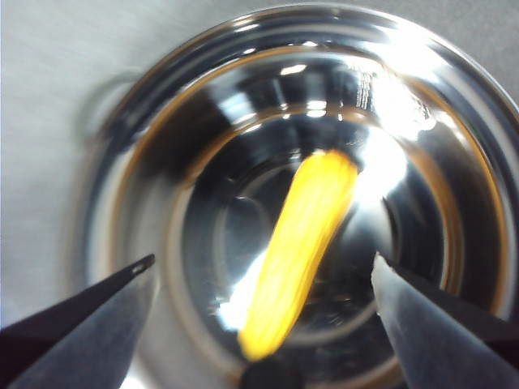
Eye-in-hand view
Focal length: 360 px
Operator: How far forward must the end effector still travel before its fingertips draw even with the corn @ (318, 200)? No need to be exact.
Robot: 10 centimeters
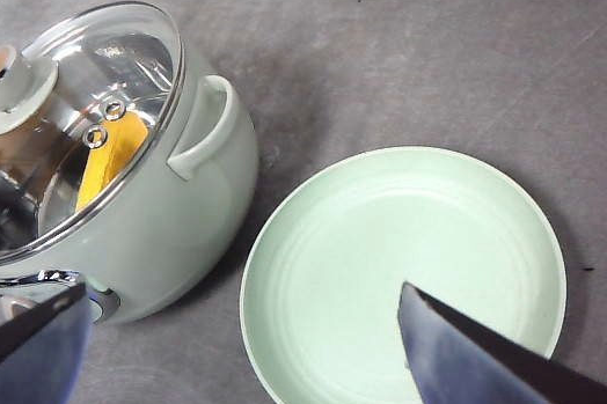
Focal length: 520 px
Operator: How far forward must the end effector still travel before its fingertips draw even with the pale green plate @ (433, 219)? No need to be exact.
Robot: 21 centimeters
